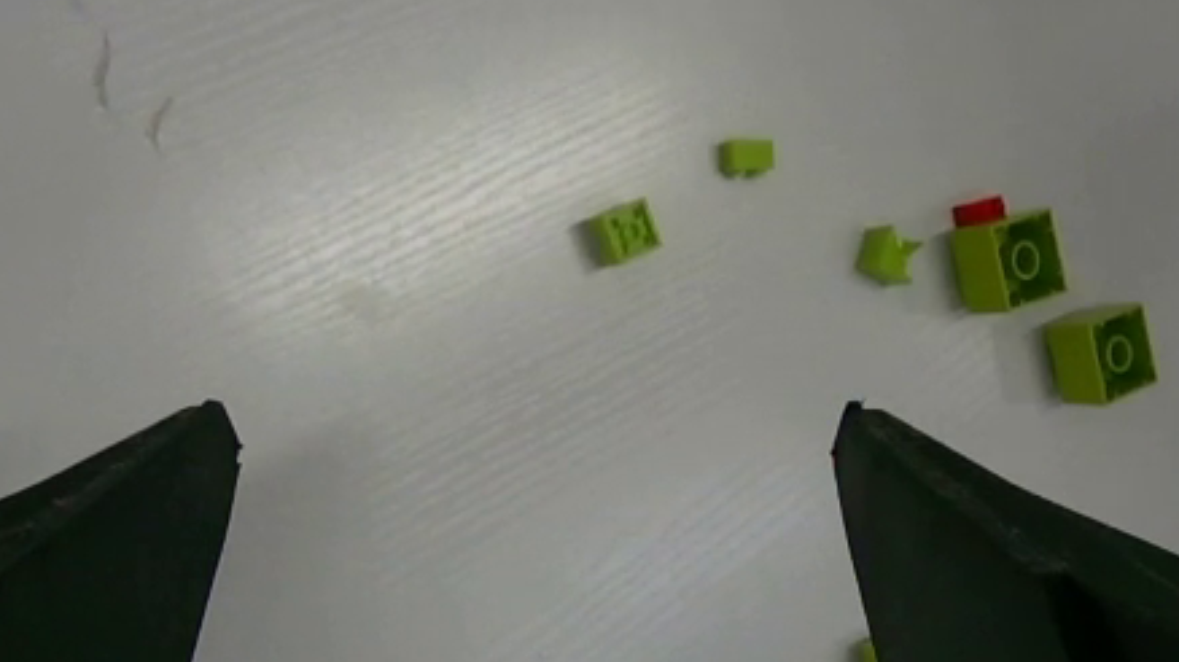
Which of the two gets the larger horizontal pixel coordinate, the small square yellow-green lego brick at pixel (625,232) or the green brick at pixel (1102,353)? The green brick.
If the image were rotated 90 degrees counterclockwise, would the tiny red plastic lego brick at pixel (989,208) be above or below the small square yellow-green lego brick at pixel (625,232)? Above.
If someone viewed this photo upside down, would the small square yellow-green lego brick at pixel (625,232) look lower than the green brick at pixel (1102,353) to them? Yes.
If someone looks at this photo as it is, which side, right or left, should they search for the tiny red plastic lego brick at pixel (989,208)? Right.
